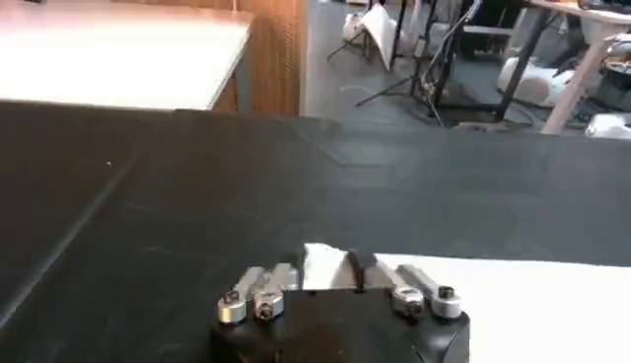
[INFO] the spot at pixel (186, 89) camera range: 46.8 centimeters
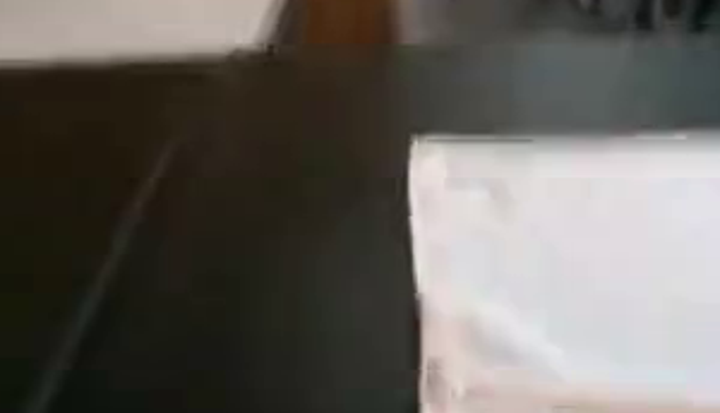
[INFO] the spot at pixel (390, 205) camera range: 48.7 centimeters
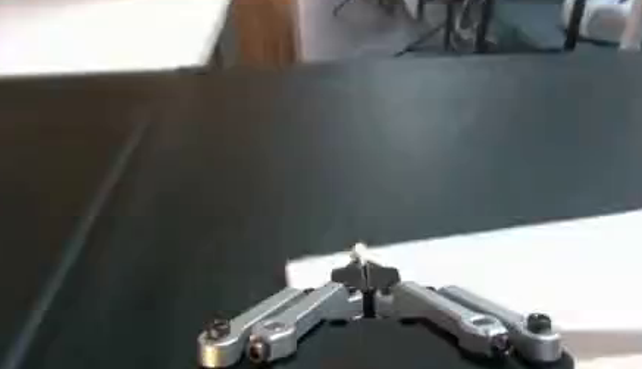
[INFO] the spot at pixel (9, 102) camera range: 59.5 centimeters
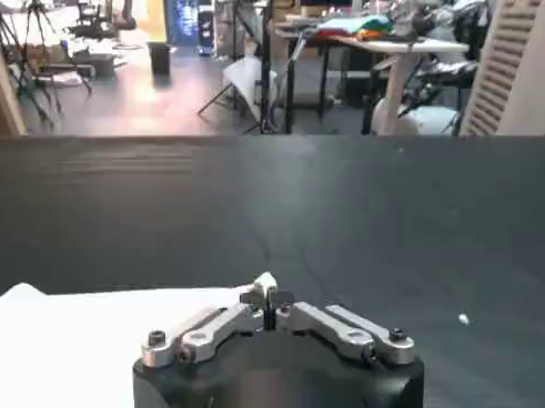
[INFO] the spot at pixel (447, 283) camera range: 25.4 centimeters
